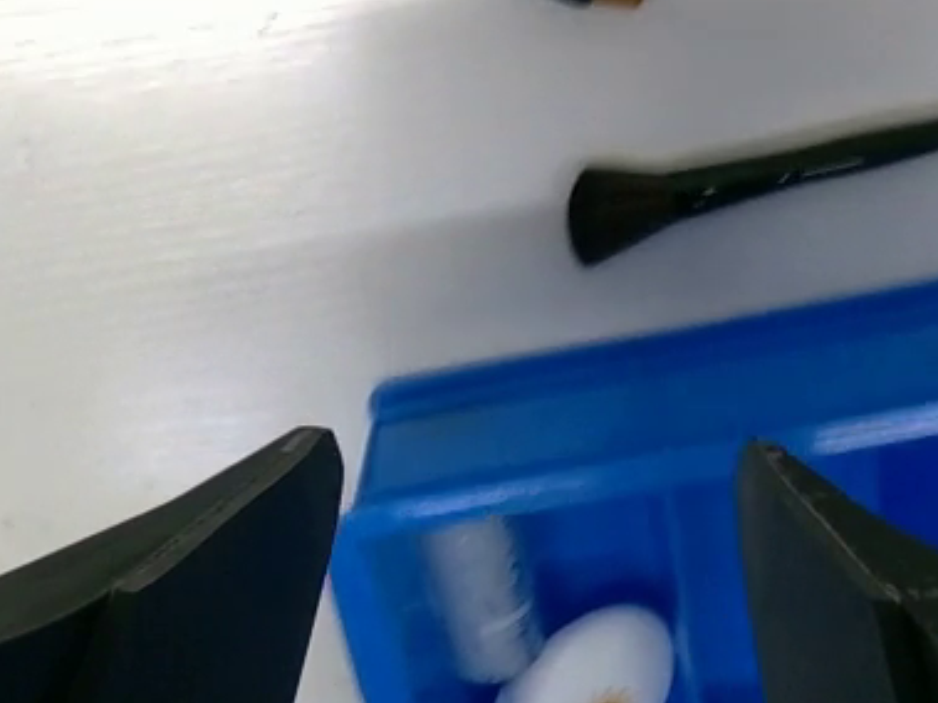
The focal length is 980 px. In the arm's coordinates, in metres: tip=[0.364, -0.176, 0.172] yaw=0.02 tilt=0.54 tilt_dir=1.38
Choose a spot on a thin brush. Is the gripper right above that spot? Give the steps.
Thin brush: pixel (622, 206)
Spot straight below the gripper: (490, 219)
Error right in the picture ~ 0.039 m
Error up in the picture ~ 0.005 m
Picture right, in the arm's axes = (cos(yaw), sin(yaw)) = (cos(0.02), sin(0.02)) = (1.000, 0.020)
Picture up, in the arm's axes = (-sin(yaw), cos(yaw)) = (-0.020, 1.000)
Move = error right * picture right + error up * picture up = 0.039 * (1.000, 0.020) + 0.005 * (-0.020, 1.000) = (0.039, 0.006) m
New position = tip + move = (0.364, -0.176) + (0.039, 0.006) = (0.403, -0.170) m
Distance to move = sqrt(0.039**2 + 0.006**2) = 0.039 m
Lined up (within 0.02 m)? 0.039 >= 0.02, so no
